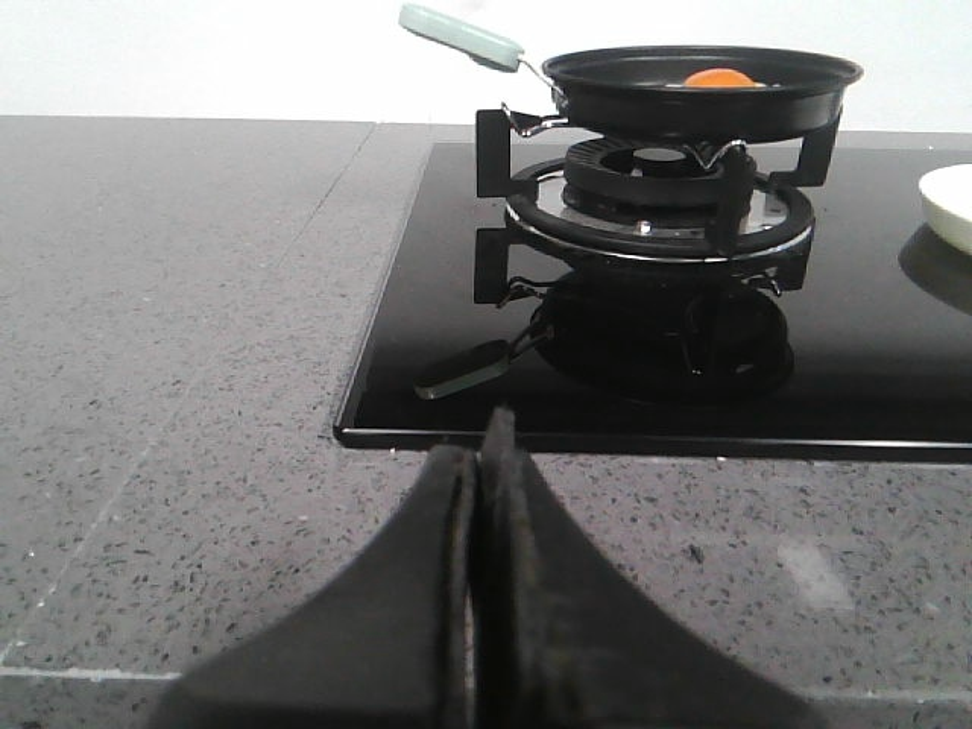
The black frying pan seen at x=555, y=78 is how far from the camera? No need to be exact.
About 38 centimeters.
